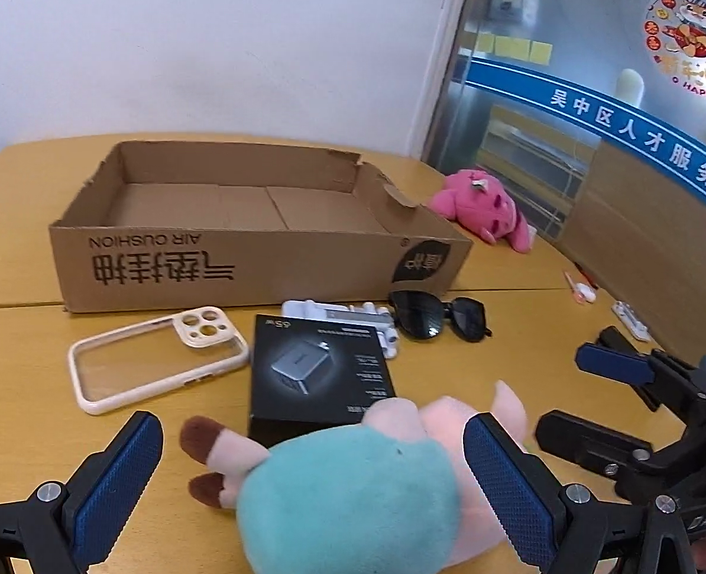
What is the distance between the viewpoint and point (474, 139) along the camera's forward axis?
1158 millimetres

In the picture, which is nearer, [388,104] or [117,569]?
[117,569]

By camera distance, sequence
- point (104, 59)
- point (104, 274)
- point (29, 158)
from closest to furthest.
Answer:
point (104, 274) < point (29, 158) < point (104, 59)

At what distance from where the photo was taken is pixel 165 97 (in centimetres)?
82.5

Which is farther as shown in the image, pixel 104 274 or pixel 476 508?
pixel 104 274

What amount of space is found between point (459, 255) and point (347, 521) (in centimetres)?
35.9

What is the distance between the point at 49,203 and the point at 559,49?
50.39 inches

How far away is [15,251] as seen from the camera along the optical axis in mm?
307

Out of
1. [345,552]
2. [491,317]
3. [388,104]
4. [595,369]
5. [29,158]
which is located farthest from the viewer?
[388,104]

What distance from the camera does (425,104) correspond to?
3.867ft

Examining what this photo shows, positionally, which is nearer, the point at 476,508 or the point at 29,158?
the point at 476,508

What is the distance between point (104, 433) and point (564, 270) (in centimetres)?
88.8

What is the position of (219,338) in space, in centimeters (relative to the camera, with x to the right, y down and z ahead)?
(-11.3, 4.3, 29.2)

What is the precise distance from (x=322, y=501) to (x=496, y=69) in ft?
4.24

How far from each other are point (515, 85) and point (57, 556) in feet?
4.21

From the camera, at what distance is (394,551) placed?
0.12 m

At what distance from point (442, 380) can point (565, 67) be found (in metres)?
1.00

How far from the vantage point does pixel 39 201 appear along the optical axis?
0.42m

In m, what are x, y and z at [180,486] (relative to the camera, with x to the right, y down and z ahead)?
(-0.107, 0.127, 0.187)

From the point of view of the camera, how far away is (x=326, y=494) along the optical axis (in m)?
0.13

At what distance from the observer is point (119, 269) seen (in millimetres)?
267

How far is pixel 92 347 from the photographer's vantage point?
9.82 inches

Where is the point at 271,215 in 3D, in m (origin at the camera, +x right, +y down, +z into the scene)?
(-0.122, -0.110, 0.533)
